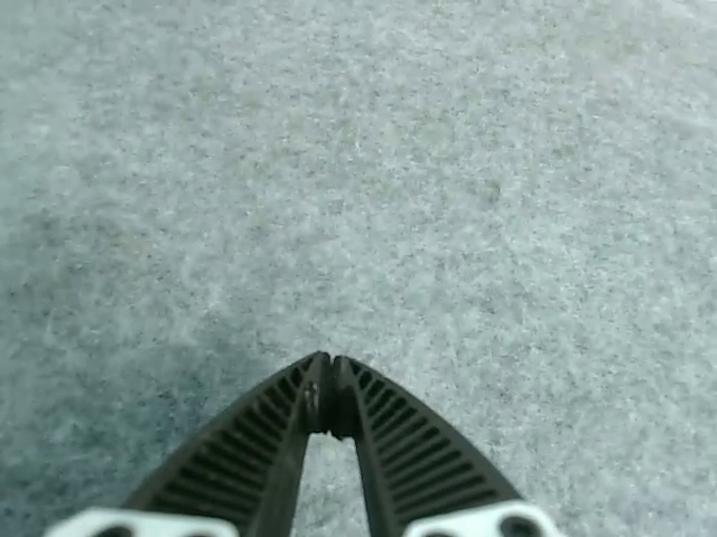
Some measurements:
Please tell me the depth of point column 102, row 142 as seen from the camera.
roughly 21.9 centimeters
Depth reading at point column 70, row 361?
roughly 16.5 centimeters
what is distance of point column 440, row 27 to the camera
roughly 30.7 centimeters
